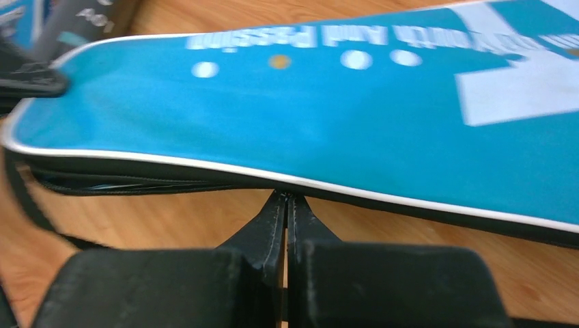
Distance of the spot at pixel (x=400, y=118) from the lens? I need it in inches. A rough figure will do. Spell it out. -> Five inches.
Is the spot at pixel (x=16, y=77) at less than 11 inches from the camera? -> Yes.
How far into the scene is the spot at pixel (x=57, y=165), counting from the camera? I need it in inches. A rough figure will do. Spell it out. -> Five inches.
Where along the depth axis is the spot at pixel (x=281, y=247), counting from the camera? I need it in inches. A rough figure will do. Spell it out. -> Three inches.
